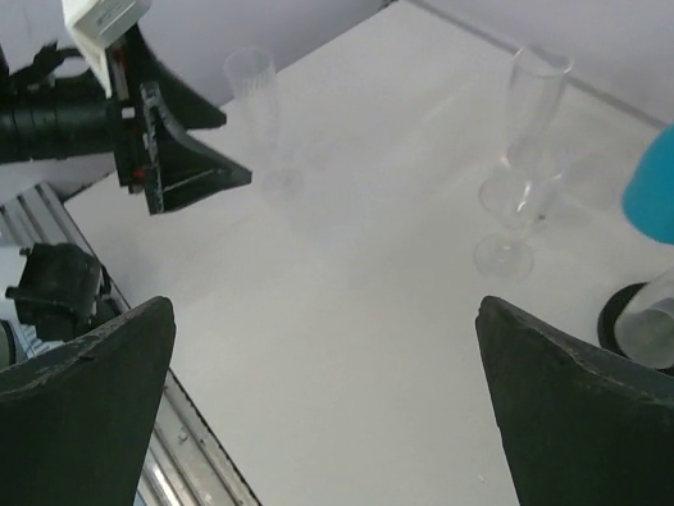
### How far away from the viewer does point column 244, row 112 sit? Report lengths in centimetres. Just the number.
58.8

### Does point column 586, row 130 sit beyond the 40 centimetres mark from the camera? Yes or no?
Yes.

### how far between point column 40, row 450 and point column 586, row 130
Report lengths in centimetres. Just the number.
77.0

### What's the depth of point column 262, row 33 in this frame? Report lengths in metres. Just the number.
0.863

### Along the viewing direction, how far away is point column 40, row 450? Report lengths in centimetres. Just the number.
8.0

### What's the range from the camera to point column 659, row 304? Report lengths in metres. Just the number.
0.363

